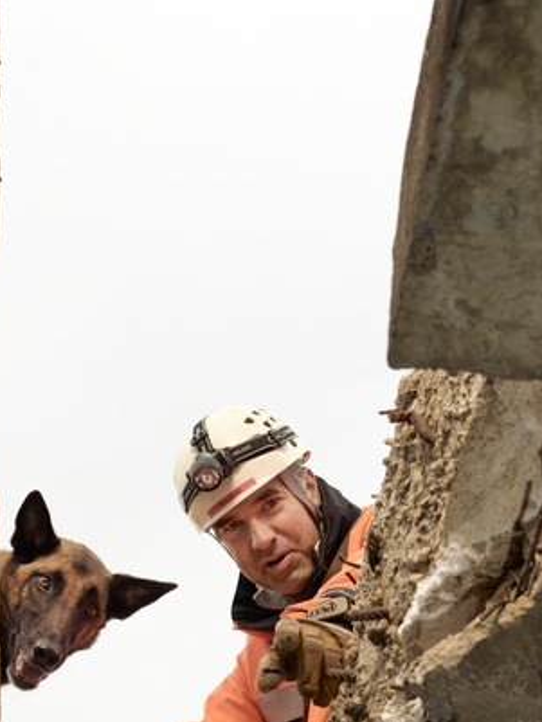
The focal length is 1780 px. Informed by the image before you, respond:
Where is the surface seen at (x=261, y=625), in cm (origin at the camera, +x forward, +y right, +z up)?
(419, -2, -62)

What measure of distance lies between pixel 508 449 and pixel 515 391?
0.08 meters

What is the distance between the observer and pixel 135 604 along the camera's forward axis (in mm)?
4969

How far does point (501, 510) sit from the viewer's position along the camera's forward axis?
7.65ft

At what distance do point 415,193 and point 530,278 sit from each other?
131 millimetres

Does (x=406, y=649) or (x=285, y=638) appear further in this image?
(x=285, y=638)

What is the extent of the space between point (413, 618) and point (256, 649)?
1.85 meters

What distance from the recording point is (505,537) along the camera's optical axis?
231cm

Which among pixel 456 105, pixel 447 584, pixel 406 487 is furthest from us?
pixel 406 487

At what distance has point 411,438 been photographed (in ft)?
9.37

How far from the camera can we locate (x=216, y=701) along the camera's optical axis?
4.17 meters

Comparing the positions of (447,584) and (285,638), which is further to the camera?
(285,638)

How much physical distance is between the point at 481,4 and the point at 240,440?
8.82ft

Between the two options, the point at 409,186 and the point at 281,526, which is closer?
the point at 409,186

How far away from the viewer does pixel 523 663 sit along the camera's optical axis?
2.24 meters

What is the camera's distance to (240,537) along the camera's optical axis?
4185mm

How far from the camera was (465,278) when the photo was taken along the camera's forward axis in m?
1.65

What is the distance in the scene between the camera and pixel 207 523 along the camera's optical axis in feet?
13.9

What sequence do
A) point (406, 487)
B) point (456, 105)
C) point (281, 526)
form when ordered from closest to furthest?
point (456, 105) < point (406, 487) < point (281, 526)

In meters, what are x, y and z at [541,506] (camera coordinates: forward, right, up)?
(2.28, 0.34, -0.19)

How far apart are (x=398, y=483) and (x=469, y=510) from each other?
51cm

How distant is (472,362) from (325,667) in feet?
4.69

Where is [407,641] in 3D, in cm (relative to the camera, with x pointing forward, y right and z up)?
(239, 18, -38)
